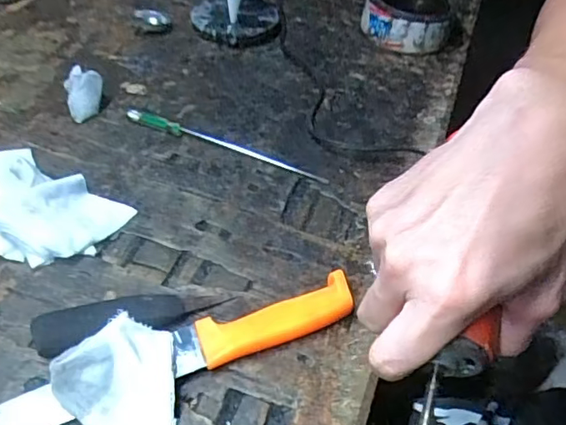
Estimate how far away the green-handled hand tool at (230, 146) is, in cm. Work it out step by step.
Edges: (126, 114), (324, 179)
Actual size across the view ~ 18.8 cm
Size in pixels = sqrt((324 - 126)**2 + (179 - 114)**2) = 208 px
Focal length ~ 540 px
Distance = focal length * actual size / size in pixels = 540 * 18.8 / 208 = 48.8 cm
